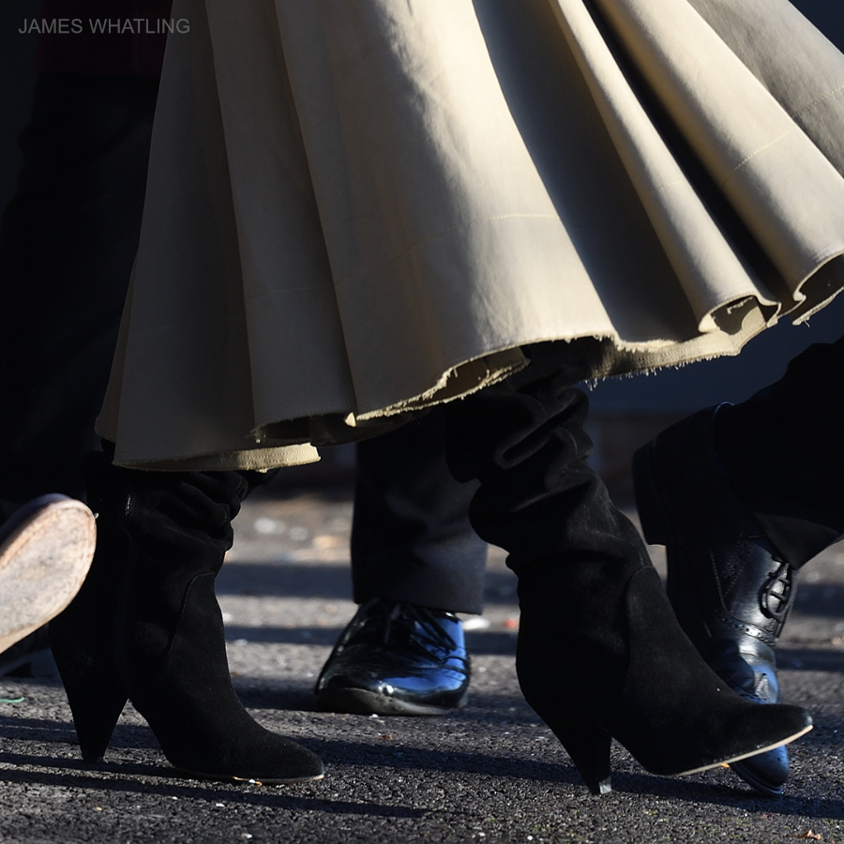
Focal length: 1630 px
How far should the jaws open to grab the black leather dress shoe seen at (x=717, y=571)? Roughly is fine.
It measures about 0.1 m.
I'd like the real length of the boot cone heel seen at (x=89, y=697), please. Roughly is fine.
It's 0.1 m long.
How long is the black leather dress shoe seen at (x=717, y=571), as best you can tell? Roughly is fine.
Approximately 0.3 m.
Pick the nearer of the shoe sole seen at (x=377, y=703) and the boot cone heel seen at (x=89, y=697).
It looks like the boot cone heel is nearer.
